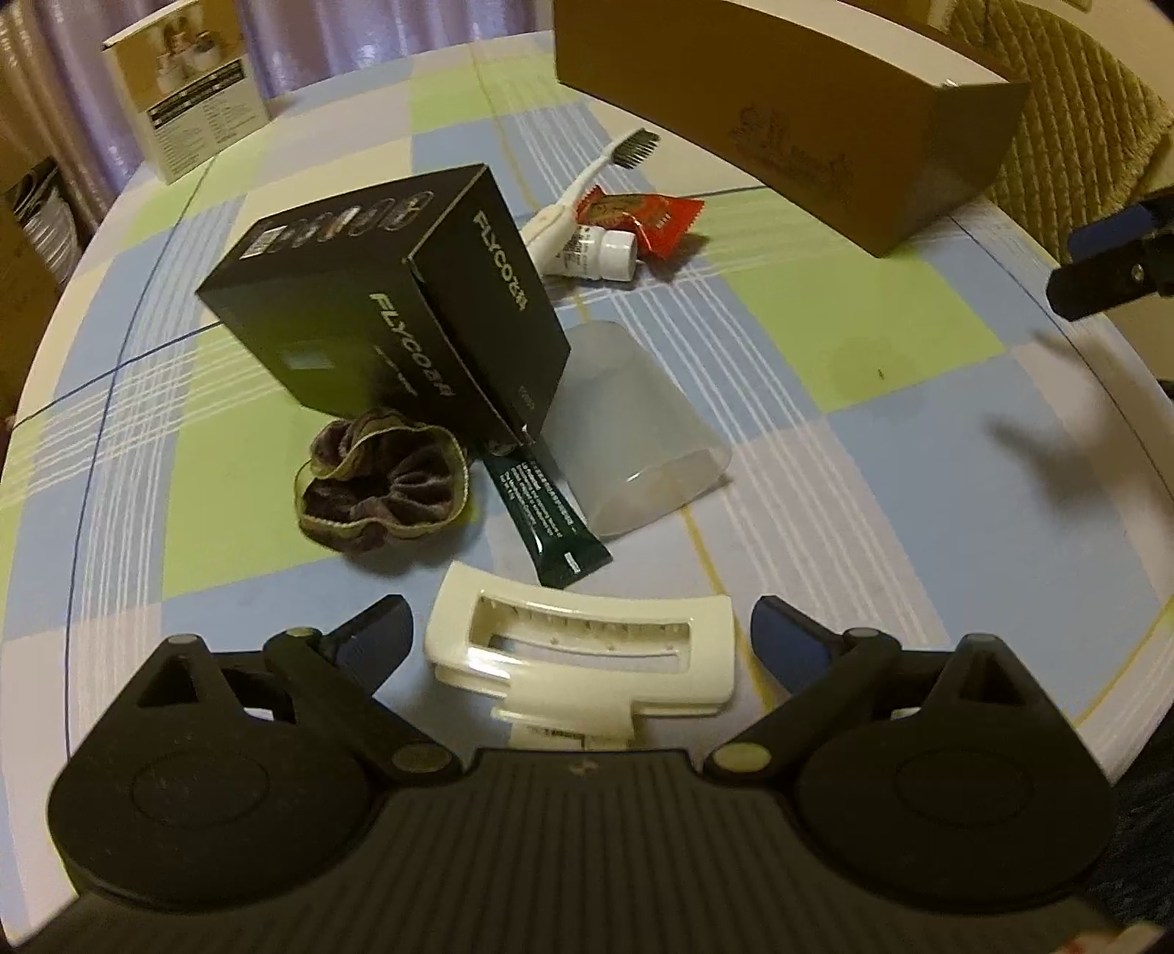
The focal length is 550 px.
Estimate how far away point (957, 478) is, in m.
0.220
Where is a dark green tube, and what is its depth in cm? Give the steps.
Position in the image: (547, 522)
Edge pixels: (508, 453), (581, 579)
Size in pixels = sqrt((581 - 508)^2 + (579 - 453)^2) = 146 px
Real size ≈ 5.6 cm
Distance from the camera = focal length * real size / size in pixels = 550 * 5.6 / 146 = 21.1 cm
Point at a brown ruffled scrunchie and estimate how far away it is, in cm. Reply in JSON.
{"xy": [382, 489], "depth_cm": 18.8}
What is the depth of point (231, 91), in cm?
37.6
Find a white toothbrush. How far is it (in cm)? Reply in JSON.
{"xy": [550, 230], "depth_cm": 25.1}
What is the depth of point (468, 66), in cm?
49.4
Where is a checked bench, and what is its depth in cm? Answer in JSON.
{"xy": [918, 470], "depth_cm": 22.4}
